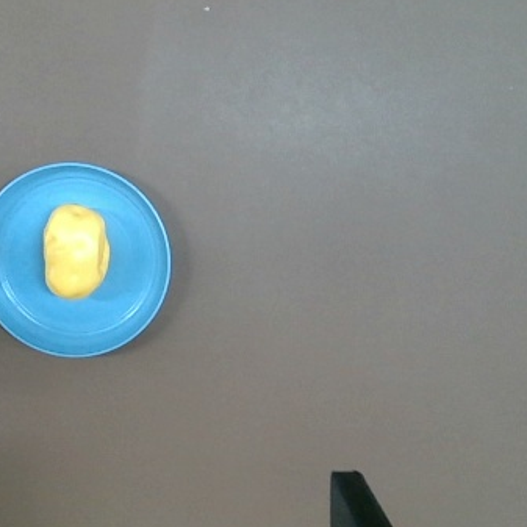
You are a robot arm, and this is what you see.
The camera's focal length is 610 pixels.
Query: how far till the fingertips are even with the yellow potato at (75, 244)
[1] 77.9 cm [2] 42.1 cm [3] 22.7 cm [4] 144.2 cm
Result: 2
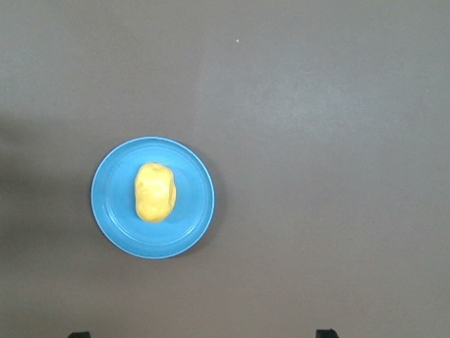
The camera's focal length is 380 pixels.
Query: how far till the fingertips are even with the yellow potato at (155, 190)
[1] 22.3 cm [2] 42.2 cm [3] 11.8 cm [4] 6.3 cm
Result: 2
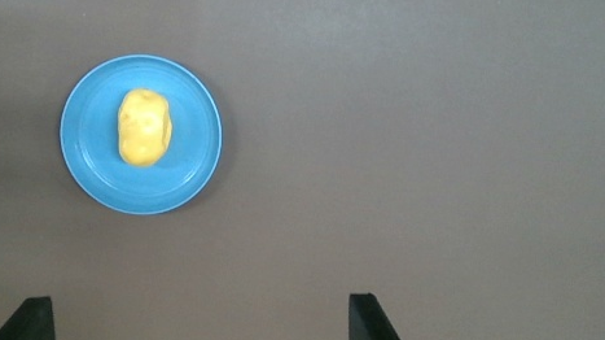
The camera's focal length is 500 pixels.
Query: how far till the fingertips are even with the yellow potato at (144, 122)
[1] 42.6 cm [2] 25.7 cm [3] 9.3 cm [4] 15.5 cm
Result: 1
